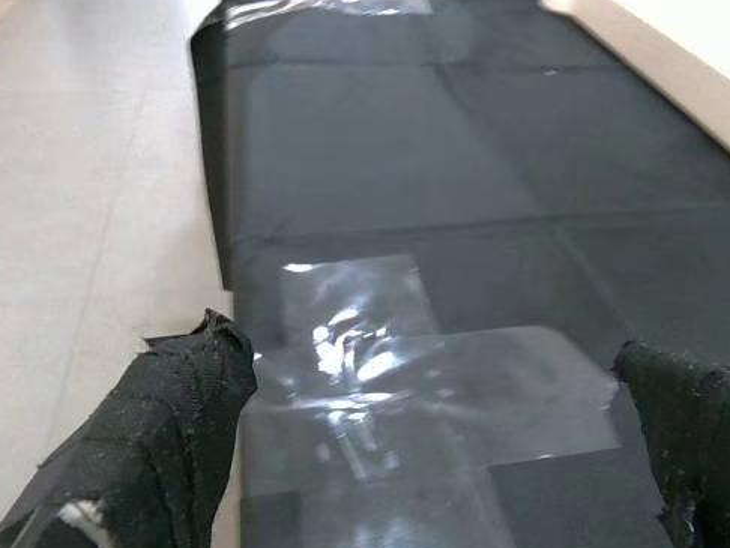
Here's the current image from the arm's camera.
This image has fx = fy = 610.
Determine whether point x=503, y=242 is positioned farther from the camera than point x=532, y=455. (yes/no)
Answer: yes
Range to point x=388, y=518? Report lengths in millimeters.
Answer: 160mm
So is point x=467, y=35 further from the camera than 800mm, would you say? (yes/no)
Answer: no
What is the distance between the camera and point x=558, y=128? Report lengths in millimeters.
Answer: 336mm
Which lies at a shorter distance from the camera: point x=583, y=337 or point x=696, y=215?
Answer: point x=583, y=337
how far is point x=532, y=455 from point x=388, y=518 in real life
Report lengths in millimeters.
Answer: 45mm
What's the 3D distance point x=583, y=337 to point x=558, y=128? Report lengths in millimeters.
Answer: 170mm
